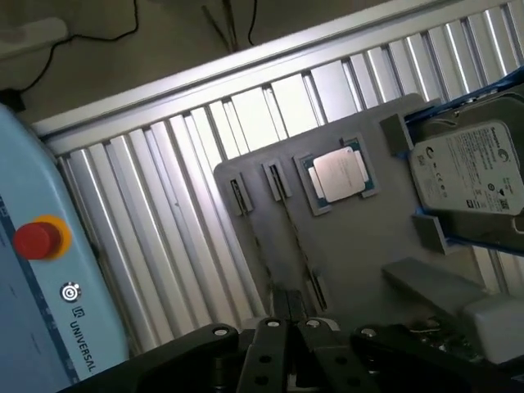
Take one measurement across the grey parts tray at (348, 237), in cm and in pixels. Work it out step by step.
True size ≈ 17.0 cm
Opposite edges: (249, 263), (419, 203)
Size in pixels = √((419 - 249)² + (263 - 203)²) = 180 px
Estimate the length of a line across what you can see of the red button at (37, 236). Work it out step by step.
True size ≈ 2.8 cm
Opposite edges: (37, 223), (37, 259)
Size in pixels = 259 - 223 = 36 px
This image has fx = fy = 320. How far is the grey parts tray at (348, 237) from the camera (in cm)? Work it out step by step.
Depth = focal length · true size / size in pixels = 320 · 17.0 / 180 = 30.2 cm
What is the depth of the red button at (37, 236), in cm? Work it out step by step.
Depth = focal length · true size / size in pixels = 320 · 2.8 / 36 = 24.9 cm
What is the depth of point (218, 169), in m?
0.301
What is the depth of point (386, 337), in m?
0.097
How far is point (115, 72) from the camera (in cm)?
115.8
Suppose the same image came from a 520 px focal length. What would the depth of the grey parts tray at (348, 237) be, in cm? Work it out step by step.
Depth = focal length · true size / size in pixels = 520 · 17.0 / 180 = 49.1 cm
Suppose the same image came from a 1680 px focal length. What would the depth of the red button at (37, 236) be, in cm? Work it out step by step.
Depth = focal length · true size / size in pixels = 1680 · 2.8 / 36 = 130.7 cm
